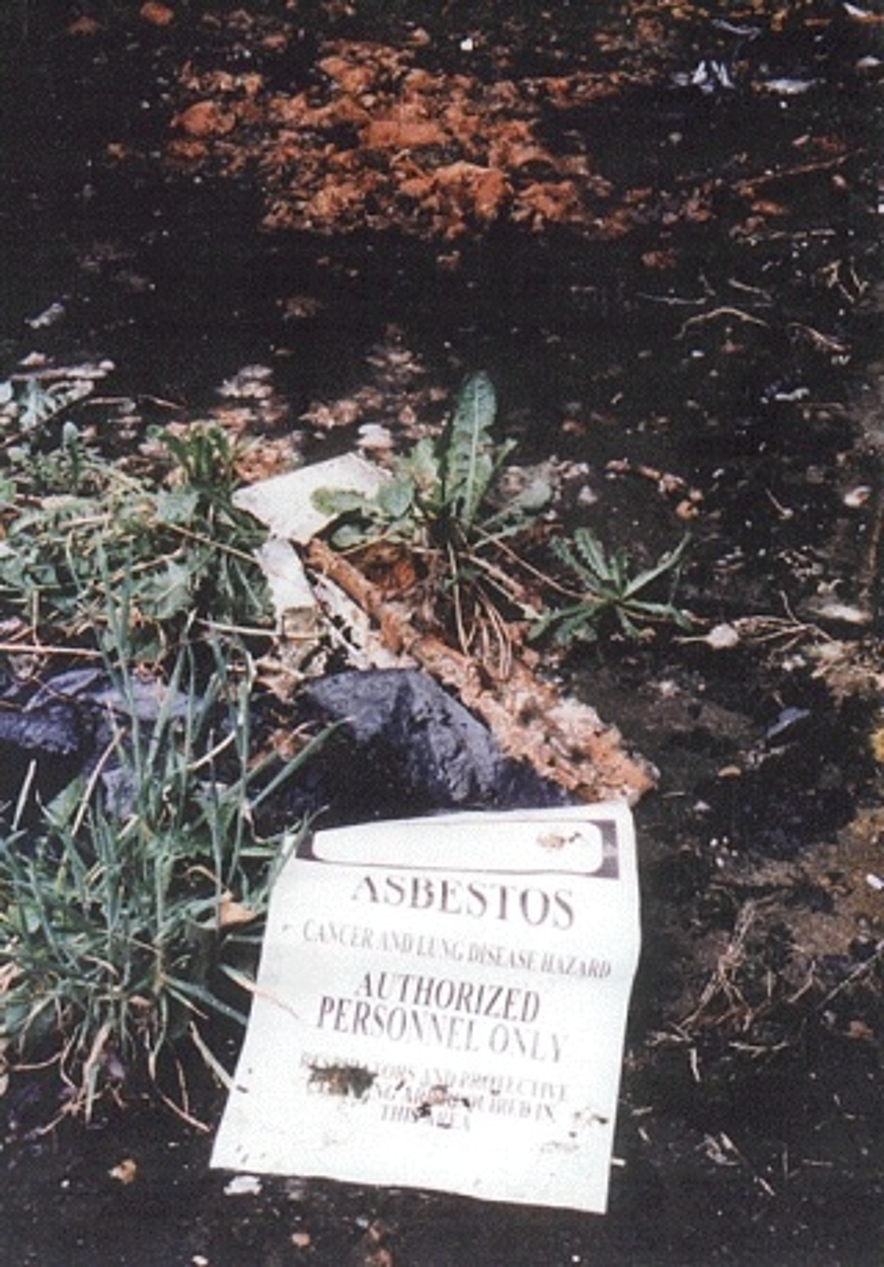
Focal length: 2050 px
The real-world width of the green weed at pixel 611,592 is close to 0.1 m.
The range from the camera to the green weed at pixel 611,592 is 1.6 m.
